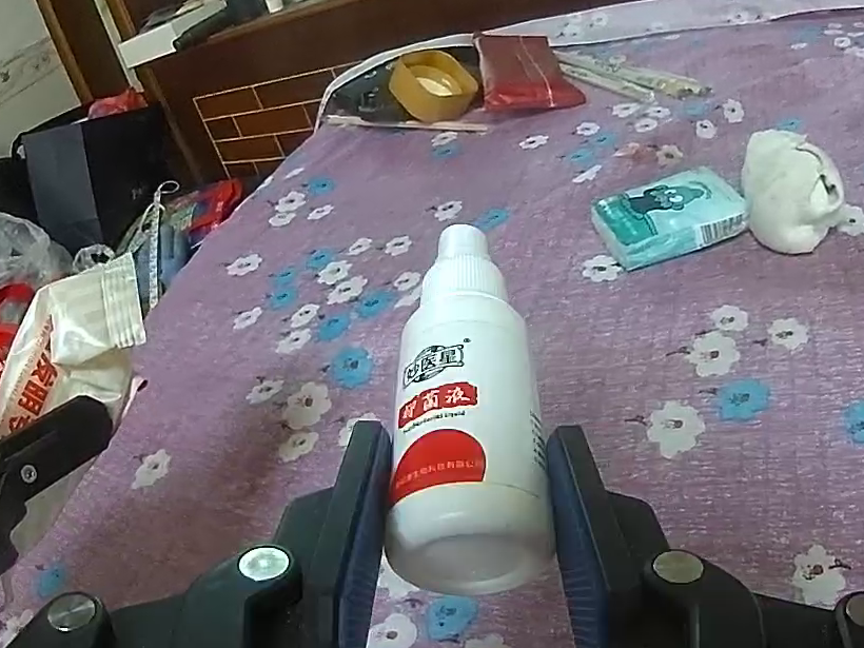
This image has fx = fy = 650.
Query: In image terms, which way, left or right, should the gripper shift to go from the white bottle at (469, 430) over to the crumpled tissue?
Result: right
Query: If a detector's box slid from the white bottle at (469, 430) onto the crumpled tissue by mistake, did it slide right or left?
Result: right
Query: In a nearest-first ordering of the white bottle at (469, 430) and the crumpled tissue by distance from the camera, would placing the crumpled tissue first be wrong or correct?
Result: wrong
